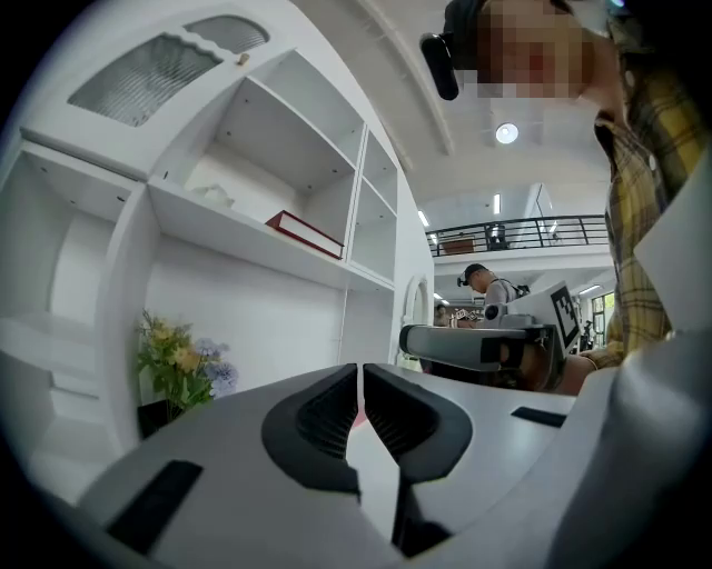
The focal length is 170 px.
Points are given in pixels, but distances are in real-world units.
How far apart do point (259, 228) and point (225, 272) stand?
24.5cm

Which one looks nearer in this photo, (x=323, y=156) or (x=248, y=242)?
(x=248, y=242)

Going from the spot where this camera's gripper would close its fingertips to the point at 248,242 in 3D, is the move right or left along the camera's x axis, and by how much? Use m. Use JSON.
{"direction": "left", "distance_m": 0.229}

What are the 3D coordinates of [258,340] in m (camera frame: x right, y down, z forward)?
(-0.294, 0.172, 0.443)

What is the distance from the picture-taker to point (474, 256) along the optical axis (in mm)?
3606

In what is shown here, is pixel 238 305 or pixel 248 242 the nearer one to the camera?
pixel 248 242

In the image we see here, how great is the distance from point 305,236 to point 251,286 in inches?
10.26

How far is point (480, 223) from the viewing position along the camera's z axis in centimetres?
398.5

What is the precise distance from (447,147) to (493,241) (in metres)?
3.230

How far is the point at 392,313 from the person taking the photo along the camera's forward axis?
613mm

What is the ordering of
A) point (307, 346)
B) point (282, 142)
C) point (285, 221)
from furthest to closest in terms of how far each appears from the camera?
point (307, 346)
point (282, 142)
point (285, 221)

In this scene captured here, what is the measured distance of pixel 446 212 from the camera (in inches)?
214.77

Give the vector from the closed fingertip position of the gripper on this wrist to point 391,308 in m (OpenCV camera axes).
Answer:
(0.117, 0.043, 0.511)

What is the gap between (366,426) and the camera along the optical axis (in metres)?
0.473

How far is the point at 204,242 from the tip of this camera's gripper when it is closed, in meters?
0.447

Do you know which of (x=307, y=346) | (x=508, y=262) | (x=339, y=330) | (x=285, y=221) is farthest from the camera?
(x=508, y=262)

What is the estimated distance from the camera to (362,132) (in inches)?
20.18

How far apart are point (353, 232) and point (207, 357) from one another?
446mm

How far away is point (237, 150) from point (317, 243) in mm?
425

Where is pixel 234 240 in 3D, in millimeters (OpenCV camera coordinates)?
(-251, -86, 292)

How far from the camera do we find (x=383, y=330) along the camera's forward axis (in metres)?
0.616

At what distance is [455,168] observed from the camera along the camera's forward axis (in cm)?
444.6

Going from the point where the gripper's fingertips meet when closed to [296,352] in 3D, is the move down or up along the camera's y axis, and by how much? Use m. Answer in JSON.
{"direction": "down", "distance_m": 0.193}

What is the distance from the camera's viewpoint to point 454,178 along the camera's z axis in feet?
15.246

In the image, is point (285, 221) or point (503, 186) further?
point (503, 186)

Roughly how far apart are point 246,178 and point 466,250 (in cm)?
496.9

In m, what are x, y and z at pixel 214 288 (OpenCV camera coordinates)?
(-0.371, 0.015, 0.357)
